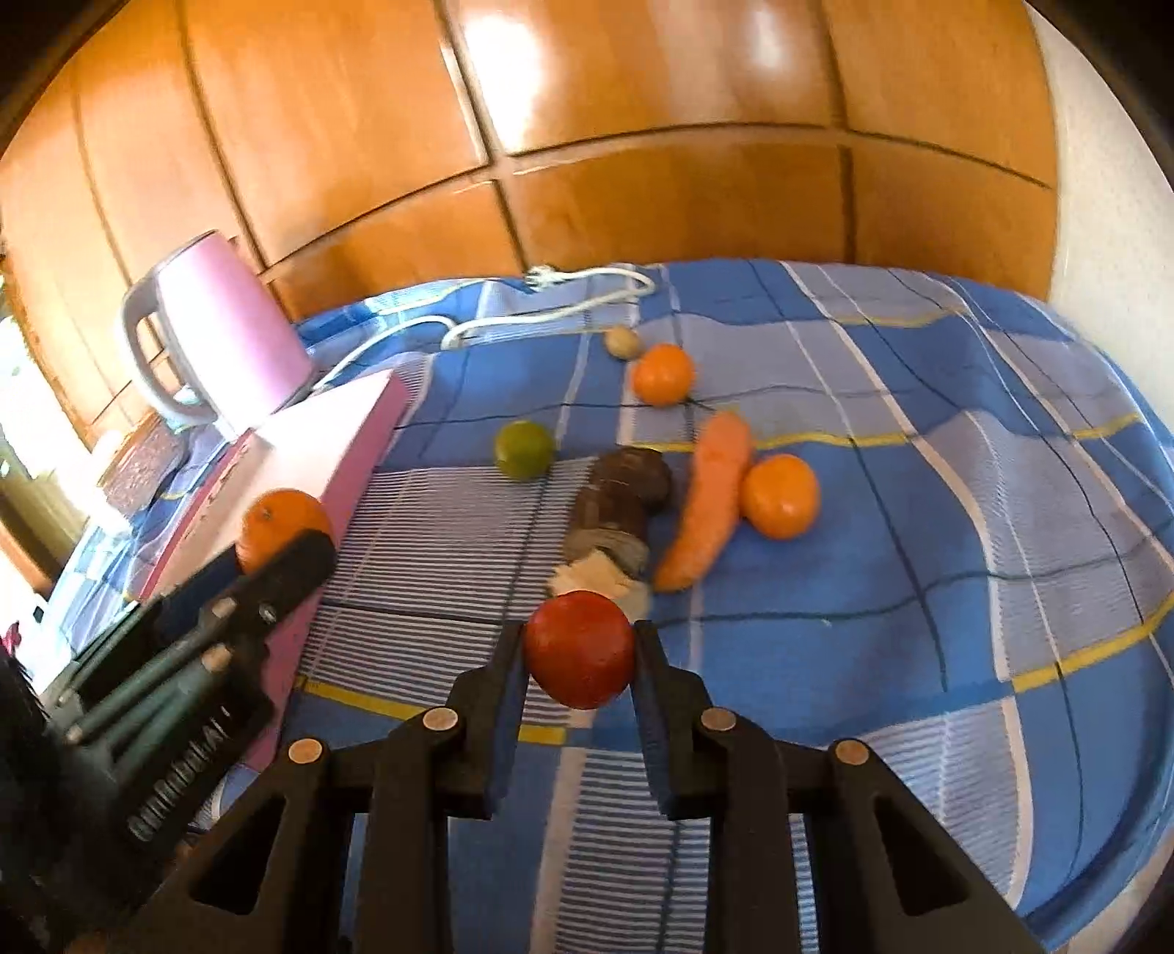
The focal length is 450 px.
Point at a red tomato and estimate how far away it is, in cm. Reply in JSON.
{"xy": [580, 641], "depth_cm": 10.4}
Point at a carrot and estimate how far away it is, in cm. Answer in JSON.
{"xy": [723, 448], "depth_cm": 19.8}
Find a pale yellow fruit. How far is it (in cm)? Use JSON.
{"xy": [621, 343], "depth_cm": 31.4}
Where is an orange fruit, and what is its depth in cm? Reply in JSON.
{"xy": [780, 488], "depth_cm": 17.2}
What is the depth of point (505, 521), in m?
0.23
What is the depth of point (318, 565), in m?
0.13
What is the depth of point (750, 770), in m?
0.06
